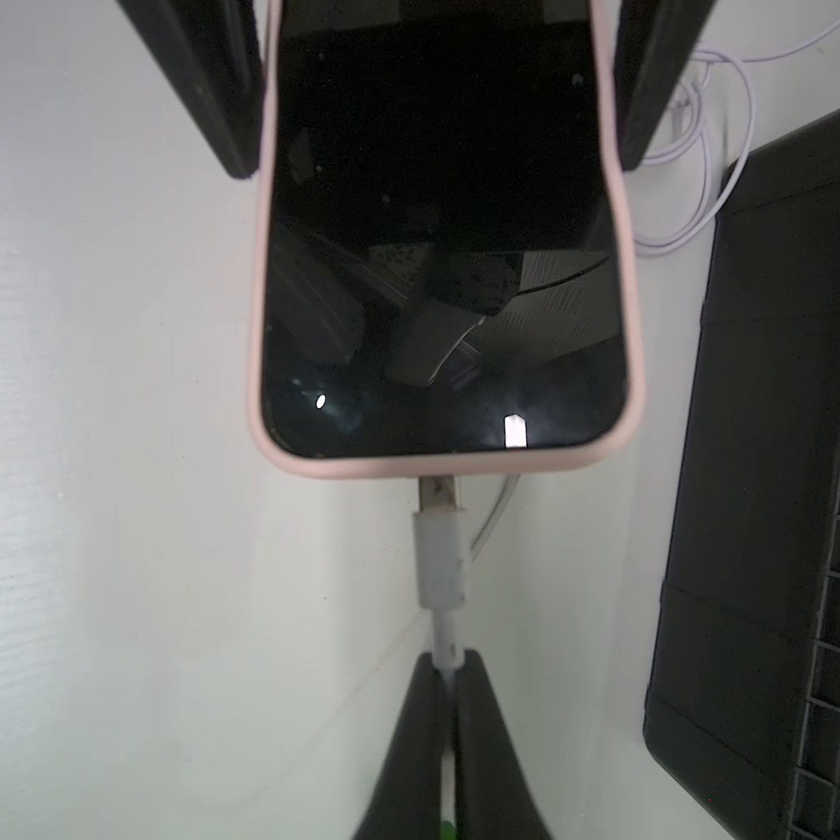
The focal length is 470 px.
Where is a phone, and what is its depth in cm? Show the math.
Pixel: (447, 330)
Edges: (257, 238), (631, 238)
Span in pixels = 631 - 257 = 374 px
Physical span ≈ 7.1 cm
Depth = focal length * physical span / span in pixels = 470 * 7.1 / 374 = 8.9 cm
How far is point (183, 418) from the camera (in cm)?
19.2
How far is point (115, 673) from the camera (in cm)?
18.6
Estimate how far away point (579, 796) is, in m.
0.314
